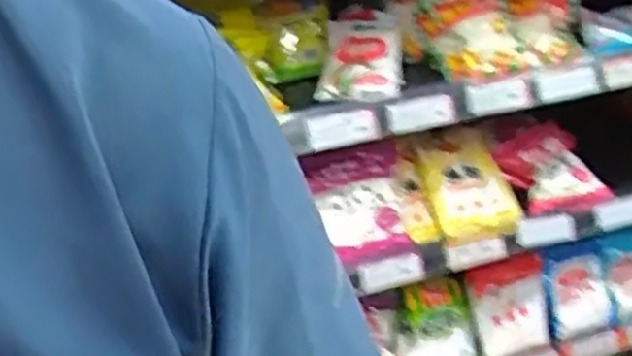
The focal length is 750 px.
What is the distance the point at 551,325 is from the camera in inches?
49.14

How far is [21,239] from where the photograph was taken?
7.04 inches

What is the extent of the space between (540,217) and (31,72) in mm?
1036

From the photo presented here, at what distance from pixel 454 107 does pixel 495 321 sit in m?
0.435

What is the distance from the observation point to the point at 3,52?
185 millimetres

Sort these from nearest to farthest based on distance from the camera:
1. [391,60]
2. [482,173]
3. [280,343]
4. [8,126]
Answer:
1. [8,126]
2. [280,343]
3. [391,60]
4. [482,173]

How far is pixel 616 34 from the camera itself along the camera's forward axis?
3.675 feet

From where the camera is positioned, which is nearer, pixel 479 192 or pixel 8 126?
pixel 8 126

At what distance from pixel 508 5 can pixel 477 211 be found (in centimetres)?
31.1

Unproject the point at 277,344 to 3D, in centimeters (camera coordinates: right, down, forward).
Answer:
(-1.3, 5.4, 24.4)

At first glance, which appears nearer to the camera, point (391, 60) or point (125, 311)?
point (125, 311)

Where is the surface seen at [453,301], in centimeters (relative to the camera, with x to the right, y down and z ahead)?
(23.2, 20.7, 124.6)

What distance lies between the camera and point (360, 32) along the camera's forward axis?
107.6 centimetres

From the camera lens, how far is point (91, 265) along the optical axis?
186 mm

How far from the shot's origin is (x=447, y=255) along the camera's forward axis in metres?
1.103

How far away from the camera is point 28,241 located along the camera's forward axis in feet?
0.589

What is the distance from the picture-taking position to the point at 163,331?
0.646 feet

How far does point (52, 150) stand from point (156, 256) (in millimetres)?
37

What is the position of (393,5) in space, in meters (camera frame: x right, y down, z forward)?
(0.114, -0.254, 1.089)

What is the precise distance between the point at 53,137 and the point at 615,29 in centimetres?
110.2

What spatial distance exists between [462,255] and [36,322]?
970mm

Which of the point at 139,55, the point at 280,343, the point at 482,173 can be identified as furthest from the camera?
the point at 482,173

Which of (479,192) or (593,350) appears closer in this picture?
(479,192)
